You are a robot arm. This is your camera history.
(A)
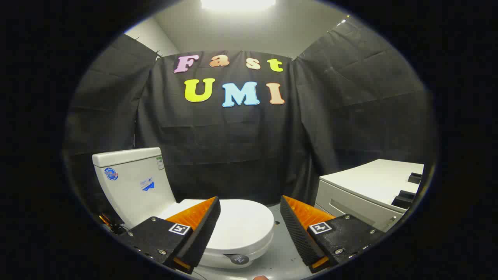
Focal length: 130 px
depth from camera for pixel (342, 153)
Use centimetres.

Along the camera's viewing axis, pixel (342, 153) is 77.3cm out.

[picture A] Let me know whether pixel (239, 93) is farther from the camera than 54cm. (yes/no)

yes

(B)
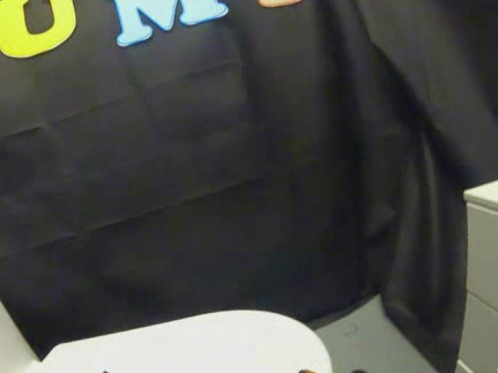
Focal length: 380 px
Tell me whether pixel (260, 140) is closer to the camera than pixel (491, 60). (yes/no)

no

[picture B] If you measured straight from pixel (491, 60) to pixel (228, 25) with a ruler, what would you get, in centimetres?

From pixel (491, 60) to pixel (228, 25) it is 81.1cm.

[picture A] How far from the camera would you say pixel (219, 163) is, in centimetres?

The picture puts pixel (219, 163) at a depth of 110.1cm.

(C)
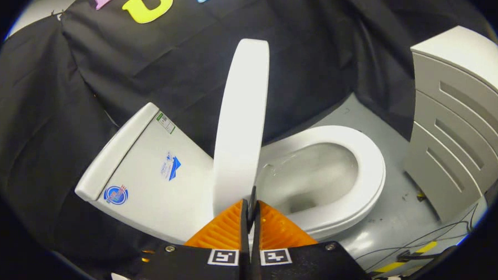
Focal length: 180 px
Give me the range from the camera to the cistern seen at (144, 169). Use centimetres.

From the look of it, the cistern seen at (144, 169) is 34.4cm from the camera.

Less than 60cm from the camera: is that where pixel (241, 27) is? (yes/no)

no

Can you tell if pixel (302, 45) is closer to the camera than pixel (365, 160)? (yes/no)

no

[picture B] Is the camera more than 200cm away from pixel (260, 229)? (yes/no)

no

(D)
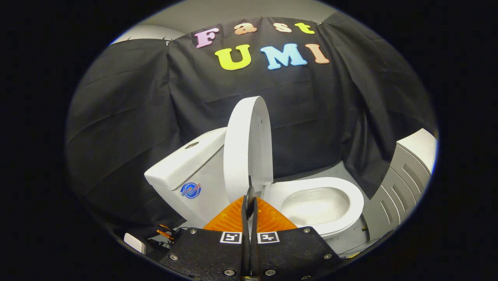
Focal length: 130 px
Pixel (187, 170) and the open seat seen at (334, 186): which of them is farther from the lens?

Of pixel (187, 170) and the open seat seen at (334, 186), the one sitting further away is the open seat seen at (334, 186).

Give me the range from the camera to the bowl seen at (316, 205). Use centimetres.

In camera coordinates, the bowl seen at (316, 205) has a depth of 44.2cm.

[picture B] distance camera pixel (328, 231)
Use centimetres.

The z-distance from the camera to pixel (328, 231) is 121.0cm.

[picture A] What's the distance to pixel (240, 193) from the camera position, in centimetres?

Pixel (240, 193) has a depth from the camera of 113.0cm.

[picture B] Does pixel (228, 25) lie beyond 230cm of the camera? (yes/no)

no

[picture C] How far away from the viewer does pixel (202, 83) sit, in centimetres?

Pixel (202, 83) has a depth from the camera of 98.4cm.

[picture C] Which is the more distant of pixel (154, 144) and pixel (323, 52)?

Between pixel (323, 52) and pixel (154, 144), the one that lies farther from the camera is pixel (323, 52).

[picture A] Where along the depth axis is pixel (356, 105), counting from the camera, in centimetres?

In camera coordinates, pixel (356, 105) has a depth of 66.3cm.

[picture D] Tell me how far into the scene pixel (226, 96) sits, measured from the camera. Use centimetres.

The distance from the camera to pixel (226, 96) is 99.2cm.

